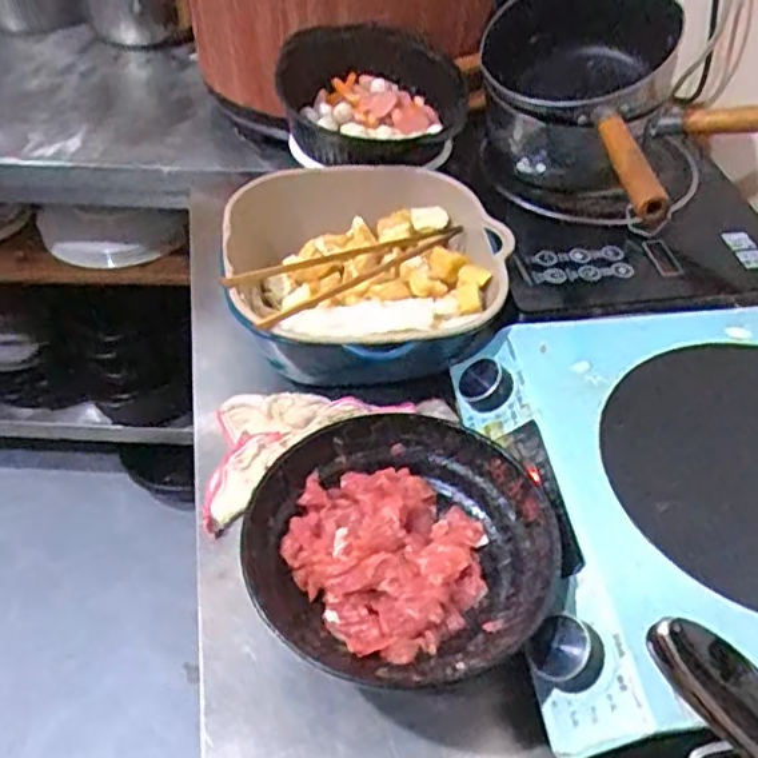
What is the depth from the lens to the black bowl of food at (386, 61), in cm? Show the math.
Edge pixels: (277, 92), (468, 92)
Actual size parallel to the image plane ~ 19.5 cm
Apparent size = 468 - 277 = 191 px
Focal length ~ 780 px
Depth = focal length * actual size / apparent size = 780 * 19.5 / 191 = 79.6 cm
